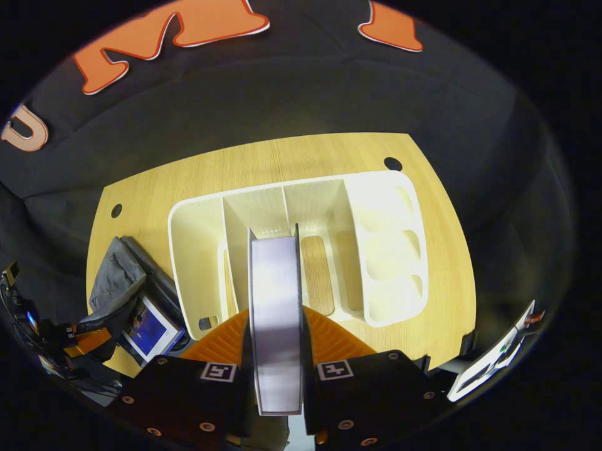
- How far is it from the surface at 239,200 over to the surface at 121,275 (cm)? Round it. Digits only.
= 37
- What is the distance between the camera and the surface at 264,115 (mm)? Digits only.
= 387
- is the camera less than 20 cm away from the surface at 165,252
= No
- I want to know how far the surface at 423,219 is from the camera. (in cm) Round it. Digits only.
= 42
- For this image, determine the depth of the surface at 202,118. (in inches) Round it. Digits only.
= 14
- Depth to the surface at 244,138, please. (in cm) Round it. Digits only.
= 47
